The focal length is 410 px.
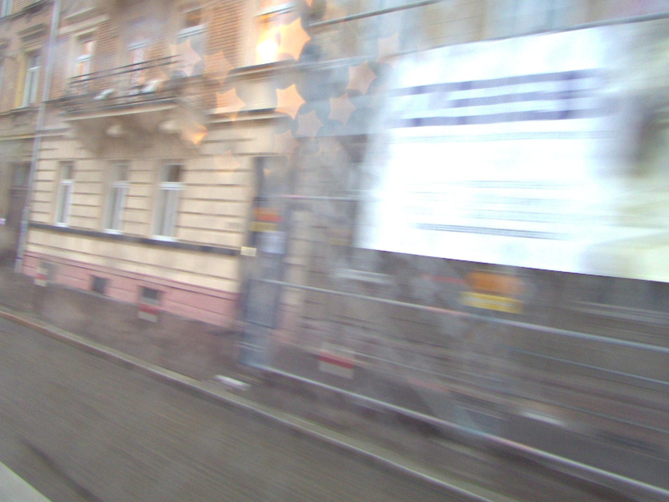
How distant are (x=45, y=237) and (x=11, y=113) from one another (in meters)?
4.77

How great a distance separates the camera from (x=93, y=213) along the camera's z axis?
421 inches

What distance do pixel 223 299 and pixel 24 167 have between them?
1001cm

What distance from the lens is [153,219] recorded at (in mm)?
9753

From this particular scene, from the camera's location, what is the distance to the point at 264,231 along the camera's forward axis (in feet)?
27.1

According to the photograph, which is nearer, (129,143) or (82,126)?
(129,143)

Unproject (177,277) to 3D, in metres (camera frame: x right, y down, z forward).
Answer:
(-3.49, 0.58, 8.98)

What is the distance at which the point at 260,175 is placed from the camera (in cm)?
852

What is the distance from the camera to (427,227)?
4054mm

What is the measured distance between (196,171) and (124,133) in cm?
204

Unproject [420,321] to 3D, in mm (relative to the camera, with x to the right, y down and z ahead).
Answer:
(1305, 1054, 6403)

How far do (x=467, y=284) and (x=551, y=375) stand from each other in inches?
64.0

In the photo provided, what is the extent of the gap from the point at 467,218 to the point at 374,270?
12.6 ft

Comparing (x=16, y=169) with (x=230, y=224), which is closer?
(x=230, y=224)

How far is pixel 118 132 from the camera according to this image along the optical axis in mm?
9177

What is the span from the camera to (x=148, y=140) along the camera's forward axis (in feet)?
32.4

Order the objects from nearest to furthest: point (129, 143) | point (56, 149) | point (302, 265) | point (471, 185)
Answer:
1. point (471, 185)
2. point (302, 265)
3. point (129, 143)
4. point (56, 149)

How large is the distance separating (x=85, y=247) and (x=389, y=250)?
9731mm

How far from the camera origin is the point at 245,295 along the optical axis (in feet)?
27.3

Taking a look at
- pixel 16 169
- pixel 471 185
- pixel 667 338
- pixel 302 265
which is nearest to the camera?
pixel 471 185

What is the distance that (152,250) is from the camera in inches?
373

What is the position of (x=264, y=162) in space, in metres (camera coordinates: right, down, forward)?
(-1.45, -1.74, 8.45)

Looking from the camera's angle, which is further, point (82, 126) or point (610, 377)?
point (82, 126)
